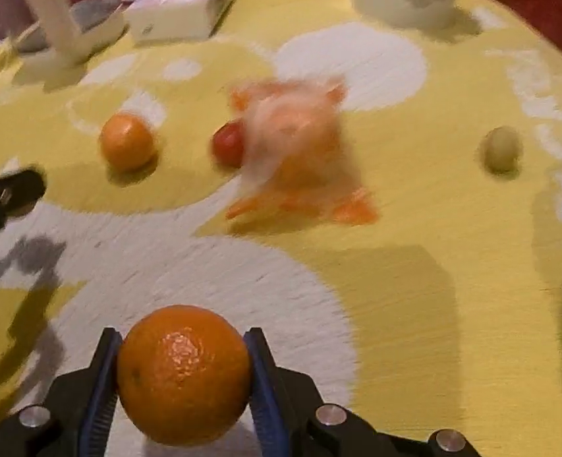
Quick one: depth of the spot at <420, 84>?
It's 29.5 centimetres away.
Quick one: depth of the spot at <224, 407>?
It's 9.6 centimetres away.
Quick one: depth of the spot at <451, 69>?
It's 30.9 centimetres away.
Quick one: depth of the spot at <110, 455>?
It's 13.0 centimetres away.
